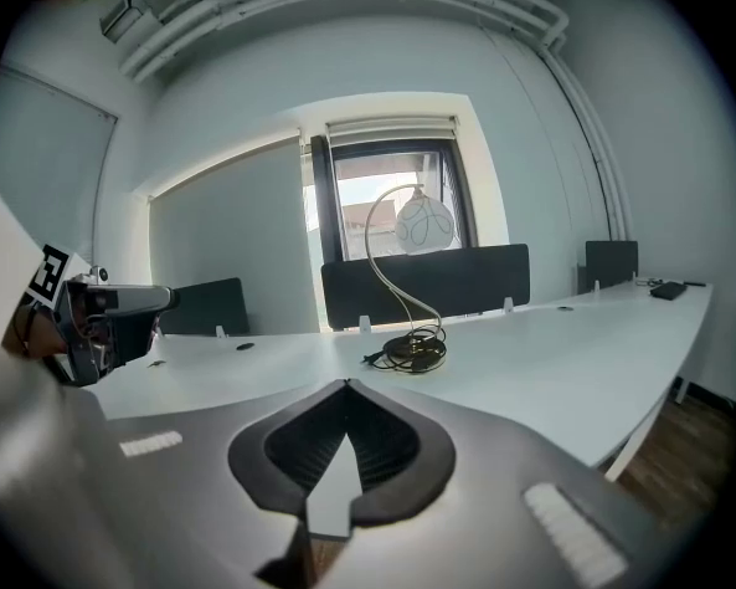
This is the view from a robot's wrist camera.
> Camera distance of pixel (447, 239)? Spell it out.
thirty-six centimetres
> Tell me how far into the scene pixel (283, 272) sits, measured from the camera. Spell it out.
eighty-one centimetres
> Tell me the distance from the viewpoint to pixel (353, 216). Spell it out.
one hundred two centimetres
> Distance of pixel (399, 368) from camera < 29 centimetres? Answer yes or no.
no
